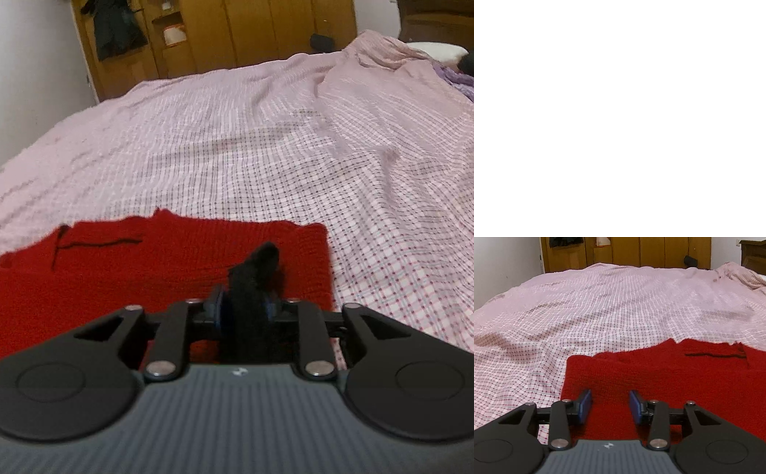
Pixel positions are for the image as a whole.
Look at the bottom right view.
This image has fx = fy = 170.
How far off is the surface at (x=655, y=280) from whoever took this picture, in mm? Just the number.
685

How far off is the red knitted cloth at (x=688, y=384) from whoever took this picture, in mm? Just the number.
175

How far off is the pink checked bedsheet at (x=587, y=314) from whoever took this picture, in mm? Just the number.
343

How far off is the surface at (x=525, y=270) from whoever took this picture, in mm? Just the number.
2240

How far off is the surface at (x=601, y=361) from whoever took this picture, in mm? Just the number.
192

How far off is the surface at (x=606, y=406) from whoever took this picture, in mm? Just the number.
157

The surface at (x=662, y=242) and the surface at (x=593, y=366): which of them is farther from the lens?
surface at (x=662, y=242)

